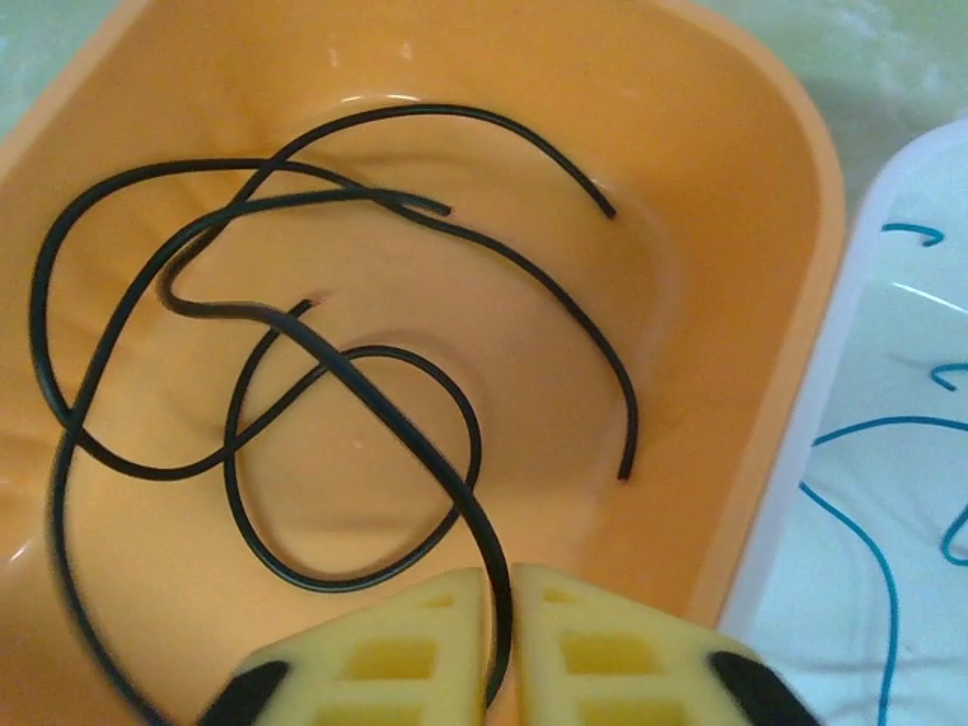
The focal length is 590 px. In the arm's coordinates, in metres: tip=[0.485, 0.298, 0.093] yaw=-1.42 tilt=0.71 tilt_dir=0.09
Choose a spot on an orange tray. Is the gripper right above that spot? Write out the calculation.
Orange tray: at (787, 303)
Spot straight below the gripper: (486, 568)
Gap right in the image: about 0.064 m
Gap up in the image: about 0.055 m
Image right, in the arm's axes = (cos(yaw), sin(yaw)) = (cos(-1.42), sin(-1.42)) = (0.150, -0.989)
Image up, in the arm's axes = (-sin(yaw), cos(yaw)) = (0.989, 0.150)
Move = gap right * image right + gap up * image up = 0.064 * (0.150, -0.989) + 0.055 * (0.989, 0.150) = (0.064, -0.055) m
Goal = tip + move = (0.485, 0.298) + (0.064, -0.055) = (0.549, 0.243) m
Length of the move = sqrt(0.064^2 + (-0.055)^2) = 0.084 m
Lined up (within 0.02 m)? 0.084 >= 0.02, so no
